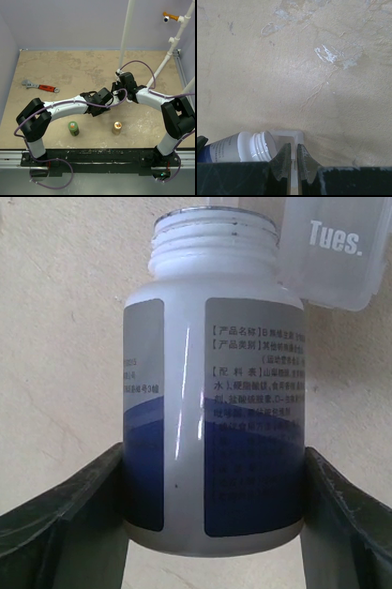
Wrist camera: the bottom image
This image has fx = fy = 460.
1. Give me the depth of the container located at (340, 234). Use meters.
Around 0.141 meters.
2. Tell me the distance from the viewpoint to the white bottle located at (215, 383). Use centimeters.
Around 10.2 centimeters.
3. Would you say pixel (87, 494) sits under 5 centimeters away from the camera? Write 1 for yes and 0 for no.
0
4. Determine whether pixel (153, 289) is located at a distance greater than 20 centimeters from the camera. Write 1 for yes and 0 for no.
0
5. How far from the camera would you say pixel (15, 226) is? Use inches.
Around 8.3 inches.
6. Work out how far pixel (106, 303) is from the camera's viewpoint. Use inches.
Around 8.2 inches.
